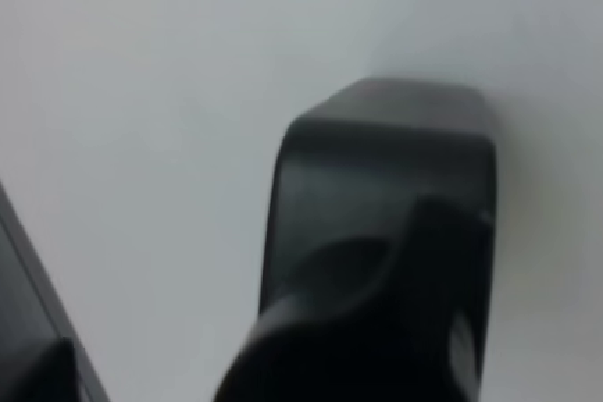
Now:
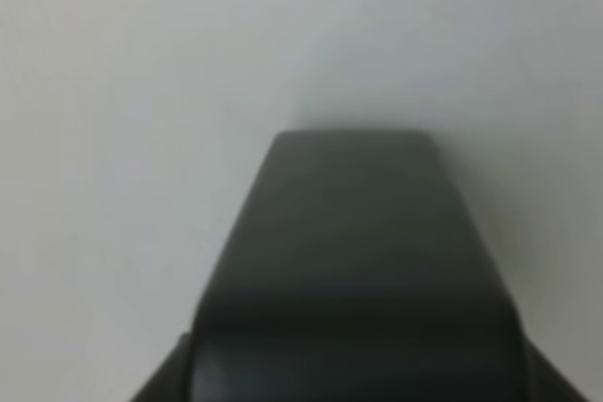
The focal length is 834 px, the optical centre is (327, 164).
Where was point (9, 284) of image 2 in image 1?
[98, 207]
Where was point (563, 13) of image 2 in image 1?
out of view
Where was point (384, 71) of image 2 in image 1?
[410, 40]
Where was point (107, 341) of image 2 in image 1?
[176, 257]
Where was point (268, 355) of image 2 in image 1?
[348, 171]
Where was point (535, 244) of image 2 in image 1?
[526, 181]
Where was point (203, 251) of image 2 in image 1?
[259, 183]
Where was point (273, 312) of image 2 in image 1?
[350, 148]
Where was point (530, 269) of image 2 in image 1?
[521, 202]
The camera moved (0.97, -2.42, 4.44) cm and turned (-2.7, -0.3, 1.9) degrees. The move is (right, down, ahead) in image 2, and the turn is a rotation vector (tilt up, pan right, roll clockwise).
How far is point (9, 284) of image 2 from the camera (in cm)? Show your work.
In image 1: (98, 207)
Lens distortion: small
Corrected for the turn = (98, 207) rotated by (2.7, 0.3, -1.9) degrees = (104, 175)
Disparity in y = 175 - 284 = -109 px
Pixels from centre = 175 - 164 = 11 px
Depth = (focal length * move down - pixels from centre * move ahead) / disparity = (834 * (-2.42) - 11 * 4.44) / (-109) = (-2018.28 - 48.84) / (-109) = -2067.12 / (-109) = 19.0 cm
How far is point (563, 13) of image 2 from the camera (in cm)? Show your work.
In image 1: out of view, so can't triangulate
Depth ≈ 16.6 cm
